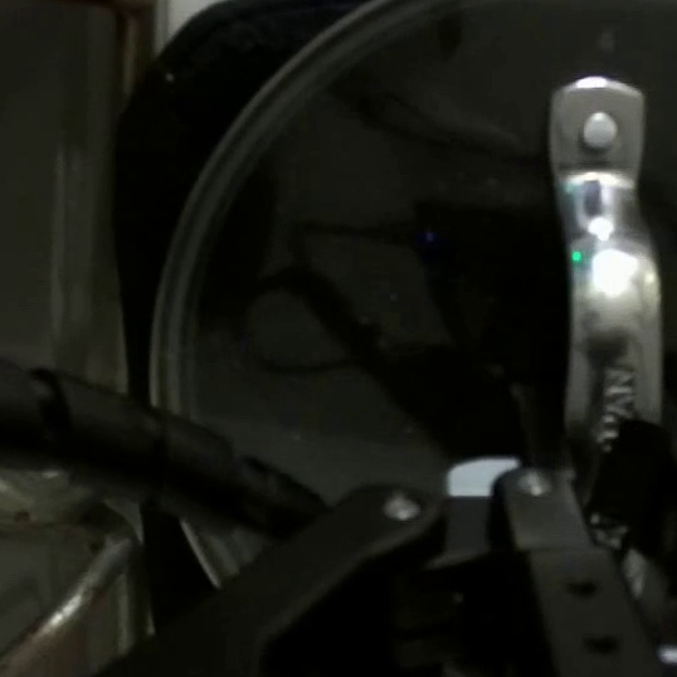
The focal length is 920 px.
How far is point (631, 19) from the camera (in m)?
0.183
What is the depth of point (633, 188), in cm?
18.2
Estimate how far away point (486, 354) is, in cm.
20.0
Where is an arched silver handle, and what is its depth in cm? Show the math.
Location: (617, 287)
Opposite edges: (568, 280), (659, 274)
Size in the image = √((659 - 568)² + (280 - 274)²) = 91 px
Actual size ≈ 1.7 cm
Depth = focal length × actual size / size in the image = 920 × 1.7 / 91 = 17.2 cm
